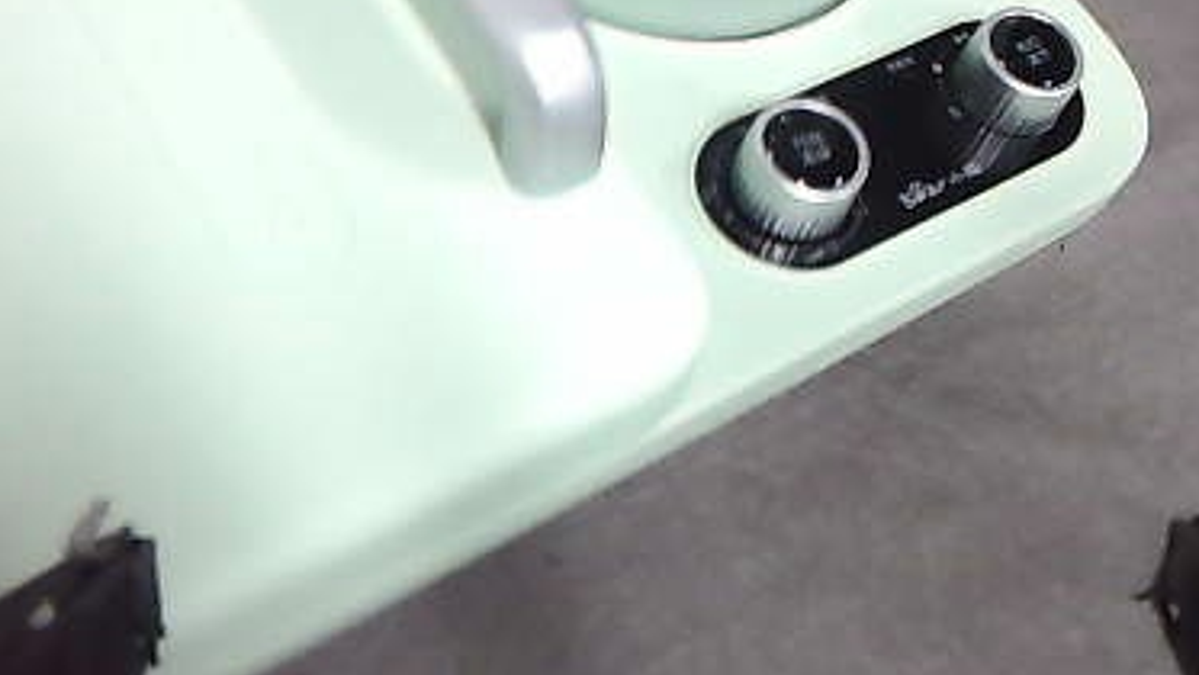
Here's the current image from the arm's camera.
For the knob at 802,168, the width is 3.2 centimeters.
